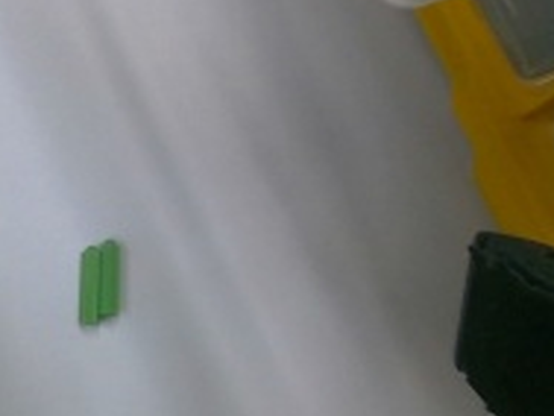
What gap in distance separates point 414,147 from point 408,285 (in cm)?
5.1

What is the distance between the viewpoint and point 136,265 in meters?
0.210

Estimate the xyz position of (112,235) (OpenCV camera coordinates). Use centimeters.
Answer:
(-5.6, 0.9, 21.1)

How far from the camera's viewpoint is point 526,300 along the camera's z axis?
0.292 feet

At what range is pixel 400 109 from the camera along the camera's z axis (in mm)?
248

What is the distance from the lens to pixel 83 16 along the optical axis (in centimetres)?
23.0

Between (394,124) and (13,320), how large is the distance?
0.152 m

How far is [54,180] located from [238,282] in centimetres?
7.3

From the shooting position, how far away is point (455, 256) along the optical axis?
0.777ft

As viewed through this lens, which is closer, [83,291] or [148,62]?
[83,291]

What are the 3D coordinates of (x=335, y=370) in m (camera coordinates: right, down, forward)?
(0.018, 0.053, 0.216)

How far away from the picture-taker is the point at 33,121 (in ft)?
0.705

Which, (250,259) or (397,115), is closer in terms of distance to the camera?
(250,259)

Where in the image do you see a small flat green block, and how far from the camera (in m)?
(98,282), 0.203 m

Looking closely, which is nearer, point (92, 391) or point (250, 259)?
point (92, 391)

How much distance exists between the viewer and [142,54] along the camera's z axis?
23.1 cm

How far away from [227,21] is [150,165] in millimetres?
64

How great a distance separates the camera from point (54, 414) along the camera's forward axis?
0.191 m
